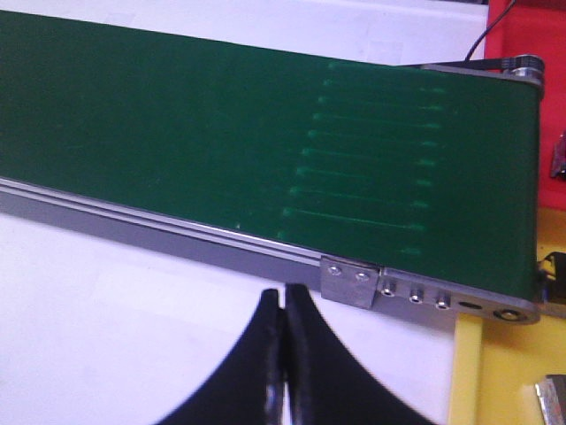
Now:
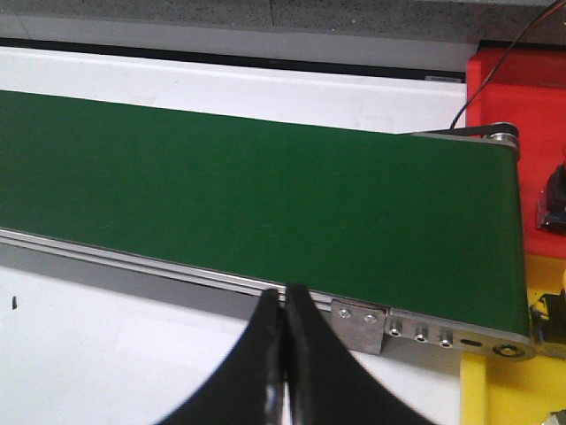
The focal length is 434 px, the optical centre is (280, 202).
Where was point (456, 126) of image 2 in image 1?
[473, 56]
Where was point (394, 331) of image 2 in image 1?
[387, 291]
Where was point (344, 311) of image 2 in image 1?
[334, 268]
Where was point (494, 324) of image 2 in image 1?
[498, 288]
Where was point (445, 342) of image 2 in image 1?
[441, 304]
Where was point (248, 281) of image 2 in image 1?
[229, 233]
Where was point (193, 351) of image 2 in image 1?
[175, 300]
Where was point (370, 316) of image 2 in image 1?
[361, 274]
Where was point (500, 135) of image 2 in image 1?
[523, 70]
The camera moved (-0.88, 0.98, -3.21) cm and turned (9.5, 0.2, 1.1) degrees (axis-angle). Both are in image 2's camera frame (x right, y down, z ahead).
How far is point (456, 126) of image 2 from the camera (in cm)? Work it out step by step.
Match in image 1: (473, 56)
Lens distortion: small
Corrected for the turn = (473, 56) rotated by (-9.5, -0.2, -1.1) degrees = (461, 129)
Disparity in x = 461 - 456 = 5 px, too small to triangulate
Depth by eye: about 42.3 cm
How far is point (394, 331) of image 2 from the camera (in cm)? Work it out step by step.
Match in image 1: (387, 291)
Lens distortion: small
Corrected for the turn = (387, 291) rotated by (-9.5, -0.2, -1.1) degrees = (393, 367)
Disparity in y = 367 - 331 = 36 px
Pixels from centre = 367 - 202 = 165 px
Depth = (focal length * move down - pixels from centre * move ahead) / disparity = (434 * 0.98 - 165 * (-3.21)) / 36 = (425.32 - (-529.65)) / 36 = 954.97 / 36 = 26.5 cm
